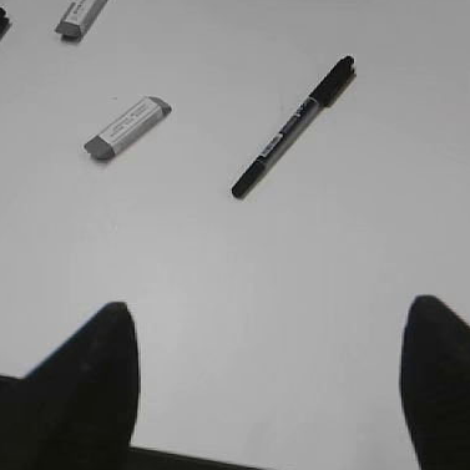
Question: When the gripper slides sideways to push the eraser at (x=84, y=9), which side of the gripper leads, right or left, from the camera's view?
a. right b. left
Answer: b

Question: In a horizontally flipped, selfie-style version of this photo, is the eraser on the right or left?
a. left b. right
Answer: b

